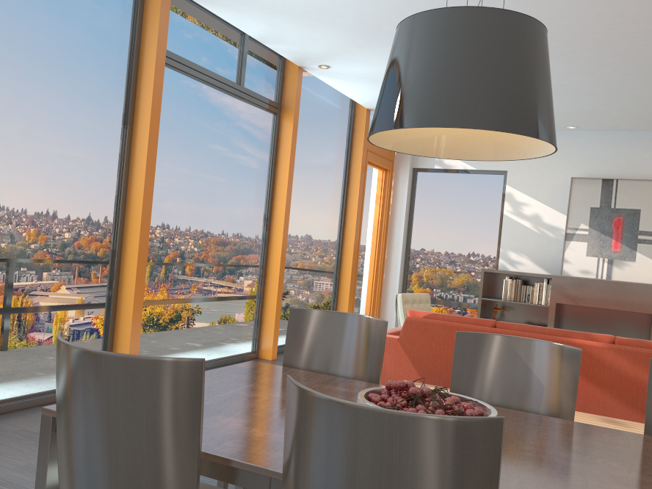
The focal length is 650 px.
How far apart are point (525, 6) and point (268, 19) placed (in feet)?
6.90

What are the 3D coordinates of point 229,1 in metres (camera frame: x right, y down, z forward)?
(-0.77, -1.95, 5.22)

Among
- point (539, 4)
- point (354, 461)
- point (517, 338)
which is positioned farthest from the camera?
point (539, 4)

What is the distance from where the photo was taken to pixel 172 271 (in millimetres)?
5622

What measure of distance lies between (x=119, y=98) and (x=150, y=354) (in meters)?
2.09

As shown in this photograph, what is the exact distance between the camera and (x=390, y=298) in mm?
9816

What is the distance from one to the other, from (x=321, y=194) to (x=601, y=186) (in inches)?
146

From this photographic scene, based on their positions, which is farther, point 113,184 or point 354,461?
point 113,184

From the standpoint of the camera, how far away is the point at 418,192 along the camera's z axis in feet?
32.6

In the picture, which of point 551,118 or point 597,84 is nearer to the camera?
point 551,118

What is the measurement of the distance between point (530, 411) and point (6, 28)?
3.69 meters

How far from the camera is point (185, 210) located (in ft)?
18.7

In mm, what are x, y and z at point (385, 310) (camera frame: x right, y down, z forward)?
(903, 993, 9847)

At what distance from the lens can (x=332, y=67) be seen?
689cm

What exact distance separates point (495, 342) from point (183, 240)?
3649 mm

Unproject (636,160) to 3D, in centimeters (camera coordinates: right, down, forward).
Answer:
(406, -110, 860)

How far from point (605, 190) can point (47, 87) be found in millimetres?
6994

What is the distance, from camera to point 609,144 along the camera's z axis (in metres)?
8.74

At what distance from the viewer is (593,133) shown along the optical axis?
8835 mm

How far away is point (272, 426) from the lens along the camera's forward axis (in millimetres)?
1921

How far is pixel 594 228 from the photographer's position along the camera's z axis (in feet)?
28.0

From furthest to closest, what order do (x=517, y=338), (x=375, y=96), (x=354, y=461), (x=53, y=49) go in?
(x=375, y=96), (x=53, y=49), (x=517, y=338), (x=354, y=461)

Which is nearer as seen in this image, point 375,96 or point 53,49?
point 53,49
